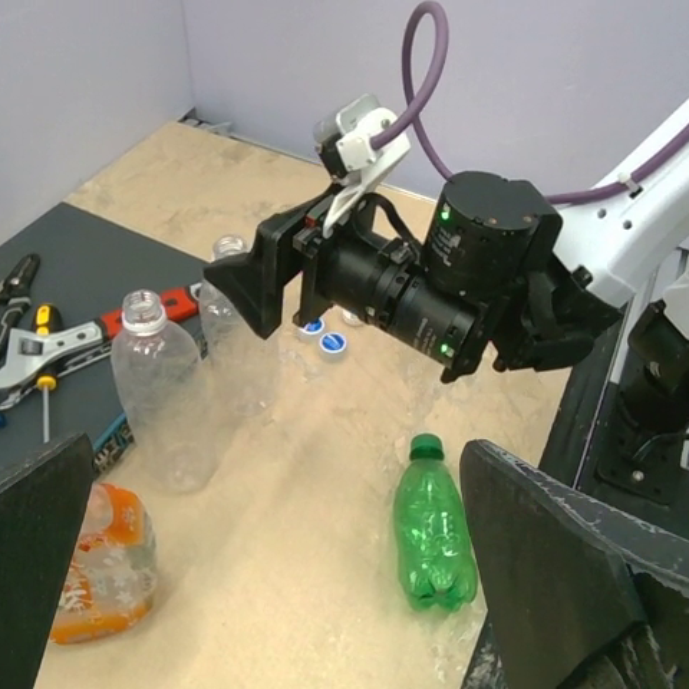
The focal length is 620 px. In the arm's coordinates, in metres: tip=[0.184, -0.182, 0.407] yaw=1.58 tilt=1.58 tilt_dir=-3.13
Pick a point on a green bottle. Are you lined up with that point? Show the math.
Green bottle: at (438, 577)
Spot straight below the gripper: below the picture
Error right in the picture ≈ 0.112 m
Error up in the picture ≈ 0.112 m
Picture right, in the arm's axes = (cos(yaw), sin(yaw)) = (cos(1.58), sin(1.58)) = (-0.009, 1.000)
Picture up, in the arm's axes = (-sin(yaw), cos(yaw)) = (-1.000, -0.009)
Move = error right × picture right + error up × picture up = 0.112 × (-0.009, 1.000) + 0.112 × (-1.000, -0.009) = (-0.113, 0.111) m
New position = tip + move = (0.184, -0.182) + (-0.113, 0.111) = (0.071, -0.071) m
Distance to move = √((-0.113)² + 0.111²) = 0.158 m
Lined up (within 0.02 m)? 0.158 ≥ 0.02, so no
